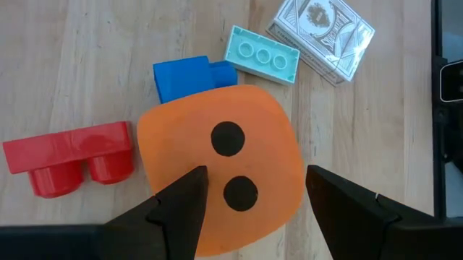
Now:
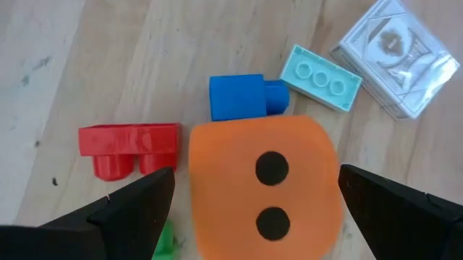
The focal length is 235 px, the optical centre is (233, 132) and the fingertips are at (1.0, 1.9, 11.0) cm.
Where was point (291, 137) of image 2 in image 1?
[243, 103]
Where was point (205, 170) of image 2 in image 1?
[161, 152]
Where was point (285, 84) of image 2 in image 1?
[231, 65]
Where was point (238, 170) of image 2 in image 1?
[194, 146]
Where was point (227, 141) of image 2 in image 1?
[179, 119]
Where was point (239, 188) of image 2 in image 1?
[198, 164]
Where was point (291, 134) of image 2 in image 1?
[244, 100]
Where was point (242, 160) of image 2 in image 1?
[197, 135]
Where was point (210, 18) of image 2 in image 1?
[142, 6]
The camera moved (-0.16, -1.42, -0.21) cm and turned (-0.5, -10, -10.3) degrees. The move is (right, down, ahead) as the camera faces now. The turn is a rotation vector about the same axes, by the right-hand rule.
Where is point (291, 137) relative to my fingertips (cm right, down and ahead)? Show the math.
Same point in image 1: (243, 103)
Lens distortion: small
Without the rotation = (243, 103) rotated by (0.5, 10, 10.3) degrees = (290, 106)
Disparity in y = 106 - 137 = -31 px
Pixels from centre = 106 - 132 = -26 px
Depth = (focal length * move down - pixels from centre * move ahead) / disparity = (235 * (-1.42) - (-26) * (-0.21)) / (-31) = (-333.7 - 5.46) / (-31) = -339.16 / (-31) = 10.9 cm
Right of the camera = (x - centre x) * depth / focal length = (291 - 233) * 10.9 / 235 = 2.7 cm
Down from the camera = (y - centre y) * depth / focal length = (137 - 132) * 10.9 / 235 = 0.2 cm
Offset = (right, down, depth) - fingertips = (2.7, 0.2, 10.9) - (1.0, 1.9, 11.0) = (1.7, -1.7, -0.1) cm
Is that point where the fingertips would close? maybe
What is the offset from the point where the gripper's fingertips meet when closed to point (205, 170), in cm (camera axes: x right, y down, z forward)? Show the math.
Same point in image 1: (161, 152)
Lens distortion: small
Without the rotation = (161, 152) rotated by (0.5, 10, 10.3) degrees = (202, 140)
Disparity in y = 140 - 170 = -30 px
Pixels from centre = 140 - 132 = 8 px
Depth = (focal length * move down - pixels from centre * move ahead) / disparity = (235 * (-1.42) - 8 * (-0.21)) / (-30) = (-333.7 - (-1.68)) / (-30) = -332.02 / (-30) = 11.1 cm
Right of the camera = (x - centre x) * depth / focal length = (205 - 233) * 11.1 / 235 = -1.3 cm
Down from the camera = (y - centre y) * depth / focal length = (170 - 132) * 11.1 / 235 = 1.8 cm
Offset = (right, down, depth) - fingertips = (-1.3, 1.8, 11.1) - (1.0, 1.9, 11.0) = (-2.3, -0.1, 0.1) cm
Is that point where the fingertips would close? maybe
